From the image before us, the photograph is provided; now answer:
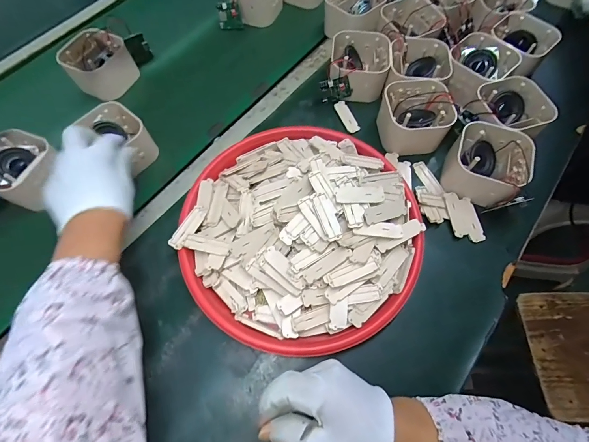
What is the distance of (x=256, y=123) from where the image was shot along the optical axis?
1.594 feet

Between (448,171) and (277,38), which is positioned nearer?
(448,171)

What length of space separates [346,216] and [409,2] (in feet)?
1.334

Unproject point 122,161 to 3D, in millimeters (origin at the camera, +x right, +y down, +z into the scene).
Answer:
(-209, -73, 377)

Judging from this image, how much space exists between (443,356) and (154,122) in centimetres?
52.8

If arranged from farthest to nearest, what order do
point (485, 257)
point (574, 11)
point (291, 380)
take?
1. point (574, 11)
2. point (485, 257)
3. point (291, 380)

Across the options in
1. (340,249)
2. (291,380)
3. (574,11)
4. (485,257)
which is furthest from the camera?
(574,11)

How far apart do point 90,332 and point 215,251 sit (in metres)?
0.141

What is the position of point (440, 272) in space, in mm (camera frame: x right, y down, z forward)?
(187, 66, 396)

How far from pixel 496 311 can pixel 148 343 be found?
40.9 centimetres

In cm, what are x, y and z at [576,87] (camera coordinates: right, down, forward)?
(51.3, -24.4, 56.1)

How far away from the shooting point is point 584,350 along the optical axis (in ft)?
1.802

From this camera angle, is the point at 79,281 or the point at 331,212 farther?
the point at 331,212

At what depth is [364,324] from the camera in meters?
0.339

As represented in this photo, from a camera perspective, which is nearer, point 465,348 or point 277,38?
point 465,348

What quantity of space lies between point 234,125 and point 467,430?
471 mm

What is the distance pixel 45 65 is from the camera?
1.763ft

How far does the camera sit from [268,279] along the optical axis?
35.9 cm

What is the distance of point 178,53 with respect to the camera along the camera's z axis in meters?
0.569

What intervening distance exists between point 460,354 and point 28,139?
631 mm

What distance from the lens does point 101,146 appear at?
1.183 feet

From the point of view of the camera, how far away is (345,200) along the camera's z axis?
0.363m

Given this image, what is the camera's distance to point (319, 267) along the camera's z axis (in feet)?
1.154
